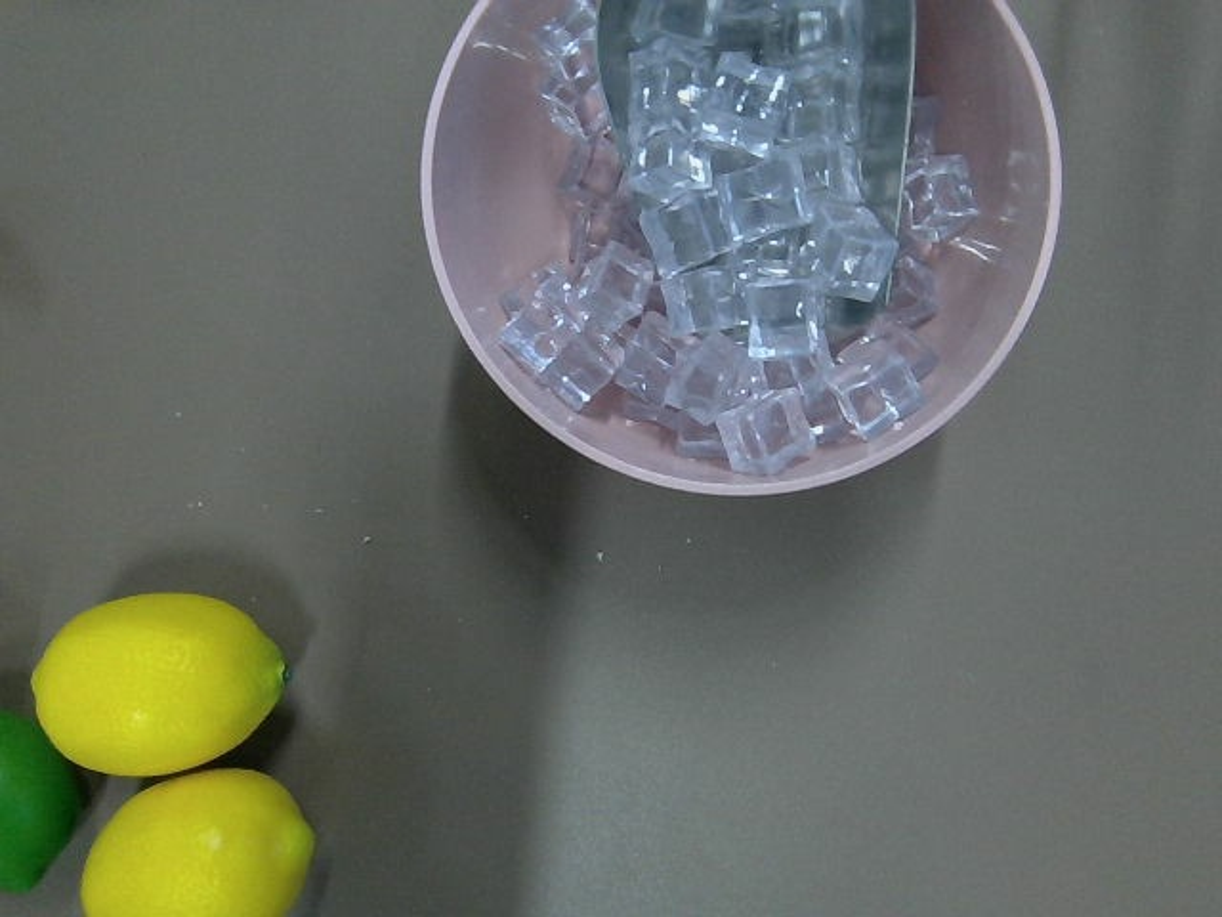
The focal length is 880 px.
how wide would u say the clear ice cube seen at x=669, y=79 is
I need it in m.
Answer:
roughly 0.024 metres
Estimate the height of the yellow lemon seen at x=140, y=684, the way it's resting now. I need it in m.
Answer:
roughly 0.063 metres
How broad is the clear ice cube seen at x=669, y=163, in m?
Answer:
roughly 0.025 metres
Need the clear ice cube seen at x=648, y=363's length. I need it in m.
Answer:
roughly 0.032 metres
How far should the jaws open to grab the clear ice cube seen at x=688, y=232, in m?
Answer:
roughly 0.025 metres
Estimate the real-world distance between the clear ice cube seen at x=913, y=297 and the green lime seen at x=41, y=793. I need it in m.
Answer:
roughly 0.378 metres
